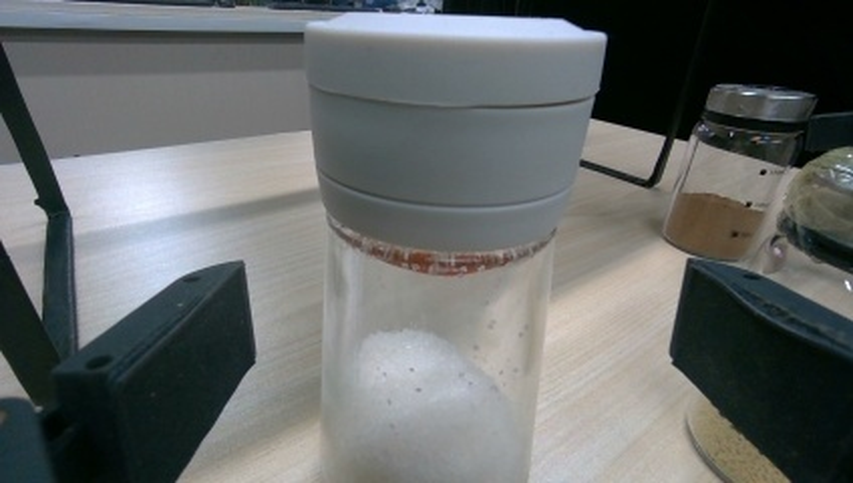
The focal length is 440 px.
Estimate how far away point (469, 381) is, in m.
0.093
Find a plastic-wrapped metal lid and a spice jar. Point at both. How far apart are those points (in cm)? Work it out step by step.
Plastic-wrapped metal lid: pixel (765, 103), depth ≈ 25.3 cm
Spice jar: pixel (745, 145), depth ≈ 26.5 cm
Difference in the image plane ≈ 2.2 cm
Depth difference = 26.5 − 25.3 = 1.2 cm
Distance = √(difference in the image plane² + depth difference²) = √(2.2² + 1.2²) = 2.5 cm
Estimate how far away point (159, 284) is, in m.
0.241
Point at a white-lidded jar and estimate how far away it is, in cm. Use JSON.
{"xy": [451, 95], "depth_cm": 6.6}
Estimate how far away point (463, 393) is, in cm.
9.3
